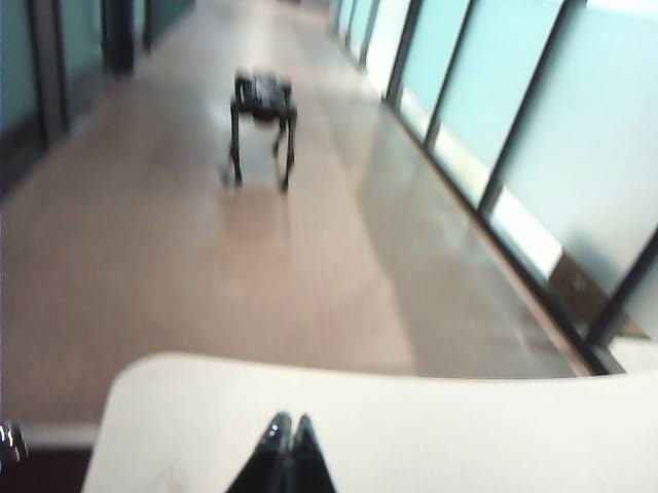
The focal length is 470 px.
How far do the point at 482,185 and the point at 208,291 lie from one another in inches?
68.35

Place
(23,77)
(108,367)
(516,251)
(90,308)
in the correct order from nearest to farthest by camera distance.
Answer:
(108,367) < (90,308) < (23,77) < (516,251)

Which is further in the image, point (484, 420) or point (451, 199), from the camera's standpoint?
point (451, 199)

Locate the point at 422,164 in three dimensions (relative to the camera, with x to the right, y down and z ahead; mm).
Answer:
(590, -582, 3266)

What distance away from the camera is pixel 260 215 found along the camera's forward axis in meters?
2.19

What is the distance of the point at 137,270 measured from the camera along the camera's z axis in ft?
5.47

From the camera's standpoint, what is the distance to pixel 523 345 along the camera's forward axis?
1789 mm

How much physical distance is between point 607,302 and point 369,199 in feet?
4.22

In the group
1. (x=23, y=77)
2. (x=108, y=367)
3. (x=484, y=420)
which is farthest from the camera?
(x=23, y=77)

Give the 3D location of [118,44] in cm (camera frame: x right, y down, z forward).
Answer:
(-157.7, -146.6, 338.0)

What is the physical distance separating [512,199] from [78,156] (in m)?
2.16

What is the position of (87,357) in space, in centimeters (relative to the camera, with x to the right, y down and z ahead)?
(-69.6, 30.7, 130.8)

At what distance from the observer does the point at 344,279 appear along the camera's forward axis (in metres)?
1.90

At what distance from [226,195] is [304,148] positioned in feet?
3.04

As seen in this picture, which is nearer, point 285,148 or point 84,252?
point 84,252

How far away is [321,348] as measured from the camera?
153.8cm

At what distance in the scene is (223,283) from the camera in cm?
170.6

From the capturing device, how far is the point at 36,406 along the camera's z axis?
1154 mm

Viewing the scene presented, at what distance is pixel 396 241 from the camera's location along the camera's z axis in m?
2.26

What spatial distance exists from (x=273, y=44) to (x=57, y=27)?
3.92 metres

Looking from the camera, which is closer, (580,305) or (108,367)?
(108,367)

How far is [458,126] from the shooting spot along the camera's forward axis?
305.5cm

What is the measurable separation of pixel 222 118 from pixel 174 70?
1.08 metres
